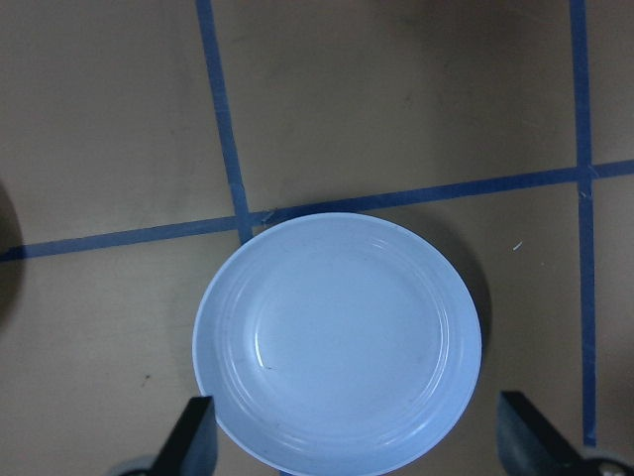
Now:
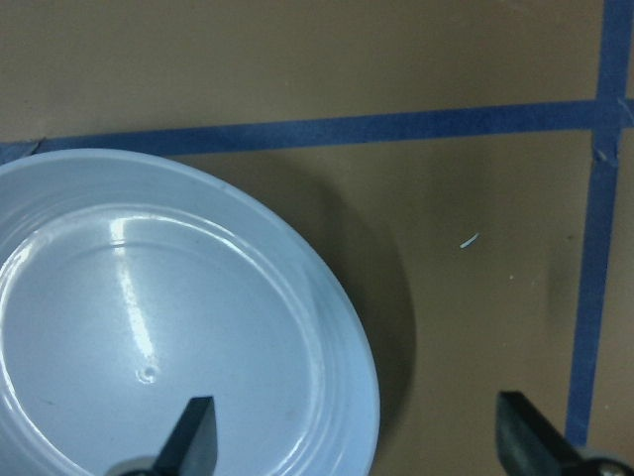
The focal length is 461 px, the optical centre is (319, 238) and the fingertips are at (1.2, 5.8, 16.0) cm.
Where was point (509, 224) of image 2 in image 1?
[538, 235]
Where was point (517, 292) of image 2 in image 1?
[546, 271]
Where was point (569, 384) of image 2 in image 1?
[581, 323]
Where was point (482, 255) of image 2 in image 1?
[525, 253]
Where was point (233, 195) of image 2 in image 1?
[400, 231]
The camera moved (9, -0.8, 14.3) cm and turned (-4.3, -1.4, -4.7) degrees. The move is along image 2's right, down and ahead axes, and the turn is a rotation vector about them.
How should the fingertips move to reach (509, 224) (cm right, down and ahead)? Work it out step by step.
Same point in image 1: (538, 235)
Lens distortion: small
With the camera's turn undone = (538, 235) rotated by (4.3, 1.4, 4.7) degrees = (553, 219)
Parallax in x = 553 - 509 = 44 px
Pixels from centre = 553 - 319 = 234 px
Depth = (focal length * move right - pixels from centre * move ahead) / parallax = (461 * 9 - 234 * 14.3) / 44 = (4149 - 3346.2) / 44 = 802.8 / 44 = 18.2 cm
Right of the camera = (x - centre x) * depth / focal length = (509 - 319) * 18.2 / 461 = 7.5 cm
Down from the camera = (y - centre y) * depth / focal length = (224 - 238) * 18.2 / 461 = -0.6 cm
From the fingertips = (right, down, depth) - fingertips = (7.5, -0.6, 18.2) - (1.2, 5.8, 16.0) = (6.3, -6.4, 2.2) cm
Between the fingers? no
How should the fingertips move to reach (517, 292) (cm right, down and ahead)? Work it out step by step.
Same point in image 1: (546, 271)
Lens distortion: small
With the camera's turn undone = (546, 271) rotated by (4.3, 1.4, 4.7) degrees = (557, 256)
Parallax in x = 557 - 517 = 40 px
Pixels from centre = 557 - 319 = 238 px
Depth = (focal length * move right - pixels from centre * move ahead) / parallax = (461 * 9 - 238 * 14.3) / 40 = (4149 - 3403.4) / 40 = 745.6 / 40 = 18.6 cm
Right of the camera = (x - centre x) * depth / focal length = (517 - 319) * 18.6 / 461 = 8.0 cm
Down from the camera = (y - centre y) * depth / focal length = (292 - 238) * 18.6 / 461 = 2.2 cm
From the fingertips = (right, down, depth) - fingertips = (8.0, 2.2, 18.6) - (1.2, 5.8, 16.0) = (6.8, -3.6, 2.6) cm
Between the fingers? no
